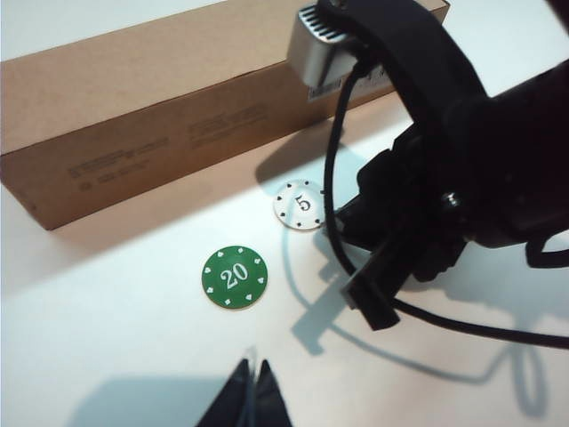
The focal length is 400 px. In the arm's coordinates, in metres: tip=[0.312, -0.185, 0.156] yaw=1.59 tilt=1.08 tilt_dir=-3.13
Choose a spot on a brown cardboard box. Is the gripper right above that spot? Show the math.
Brown cardboard box: at (113, 115)
Going straight down, the gripper lands: below the picture
Offset right in the picture ≈ -0.082 m
Offset up in the picture ≈ 0.132 m
Picture right, in the arm's axes = (cos(yaw), sin(yaw)) = (cos(1.59), sin(1.59)) = (-0.019, 1.000)
Picture up, in the arm's axes = (-sin(yaw), cos(yaw)) = (-1.000, -0.019)
Move = offset right * picture right + offset up * picture up = -0.082 * (-0.019, 1.000) + 0.132 * (-1.000, -0.019) = (-0.130, -0.085) m
New position = tip + move = (0.312, -0.185) + (-0.130, -0.085) = (0.182, -0.270) m
Length of the move = sqrt((-0.130)^2 + (-0.085)^2) = 0.155 m
Lined up (within 0.02 m)? 0.155 >= 0.02, so no
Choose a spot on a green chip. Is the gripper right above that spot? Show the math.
Green chip: at (234, 273)
Going straight down, the gripper lands: below the picture
Offset right in the picture ≈ -0.021 m
Offset up in the picture ≈ 0.079 m
Picture right, in the arm's axes = (cos(yaw), sin(yaw)) = (cos(1.59), sin(1.59)) = (-0.019, 1.000)
Picture up, in the arm's axes = (-sin(yaw), cos(yaw)) = (-1.000, -0.019)
Move = offset right * picture right + offset up * picture up = -0.021 * (-0.019, 1.000) + 0.079 * (-1.000, -0.019) = (-0.079, -0.023) m
New position = tip + move = (0.312, -0.185) + (-0.079, -0.023) = (0.233, -0.208) m
Length of the move = sqrt((-0.079)^2 + (-0.023)^2) = 0.082 m
Lined up (within 0.02 m)? 0.082 >= 0.02, so no
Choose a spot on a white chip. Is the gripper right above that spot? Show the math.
White chip: at (299, 202)
Going straight down, the gripper lands: below the picture
Offset right in the picture ≈ 0.016 m
Offset up in the picture ≈ 0.133 m
Picture right, in the arm's axes = (cos(yaw), sin(yaw)) = (cos(1.59), sin(1.59)) = (-0.019, 1.000)
Picture up, in the arm's axes = (-sin(yaw), cos(yaw)) = (-1.000, -0.019)
Move = offset right * picture right + offset up * picture up = 0.016 * (-0.019, 1.000) + 0.133 * (-1.000, -0.019) = (-0.133, 0.013) m
New position = tip + move = (0.312, -0.185) + (-0.133, 0.013) = (0.179, -0.172) m
Length of the move = sqrt((-0.133)^2 + 0.013^2) = 0.134 m
Lined up (within 0.02 m)? 0.134 >= 0.02, so no
